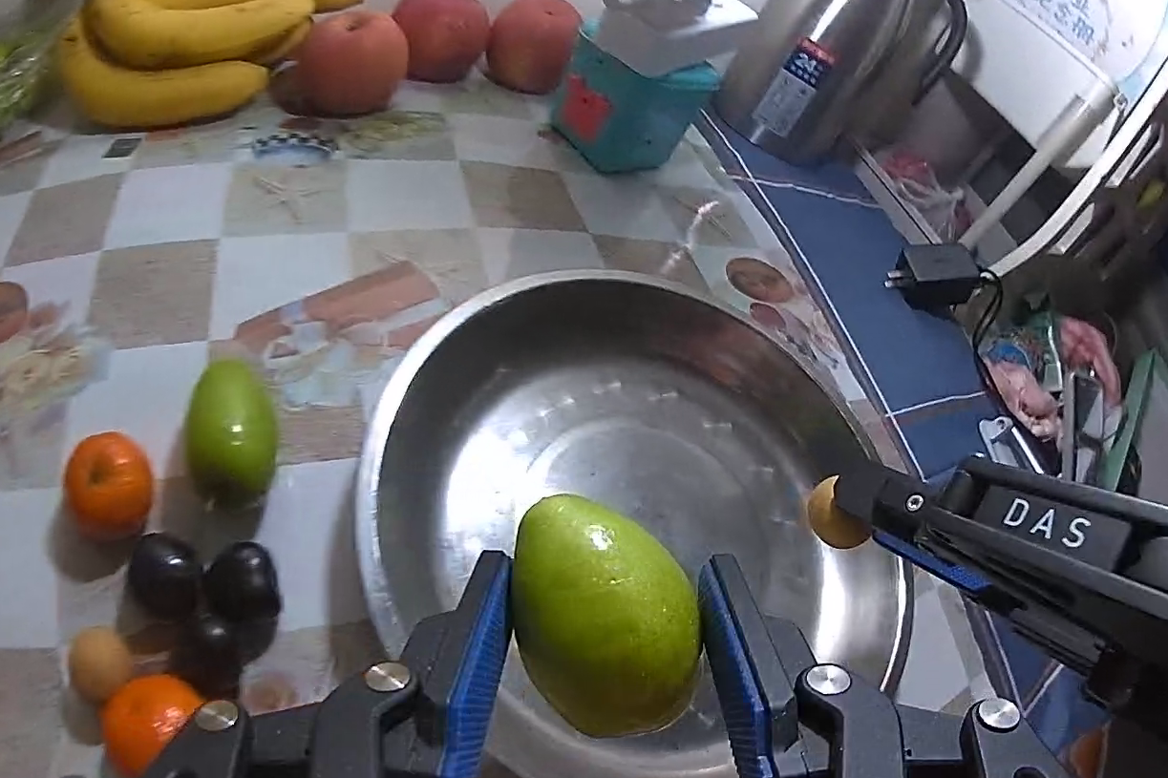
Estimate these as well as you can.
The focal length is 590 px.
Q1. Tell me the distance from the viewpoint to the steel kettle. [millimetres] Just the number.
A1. 404

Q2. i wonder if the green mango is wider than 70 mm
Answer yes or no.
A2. No

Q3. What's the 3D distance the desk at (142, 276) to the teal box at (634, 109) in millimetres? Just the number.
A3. 288

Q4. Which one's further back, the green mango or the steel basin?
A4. steel basin

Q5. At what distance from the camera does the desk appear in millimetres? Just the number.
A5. 206

